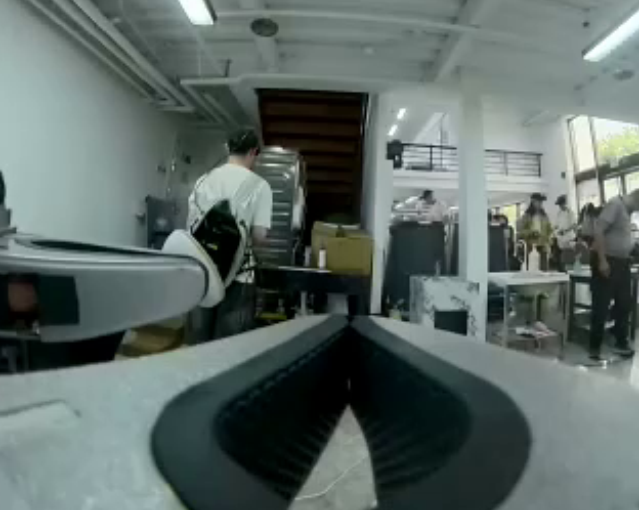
**Estimate the camera's range to the spot at pixel (625, 310). (Unit: feet) Round it. Just the number.**
7

**whats closer to the camera the spot at pixel (607, 279) or the spot at pixel (605, 109)**
spot at pixel (607, 279)

**How far does the spot at pixel (119, 70) lie from the point of view of this shot? (Unit: feet) Round it. Just the number.**
8

**At what distance from the camera does the spot at pixel (371, 50) appear? (Unit: feet) Round it. Just the number.**
8

**Which is the more faraway one, the spot at pixel (148, 175) or the spot at pixel (105, 85)?**
spot at pixel (148, 175)

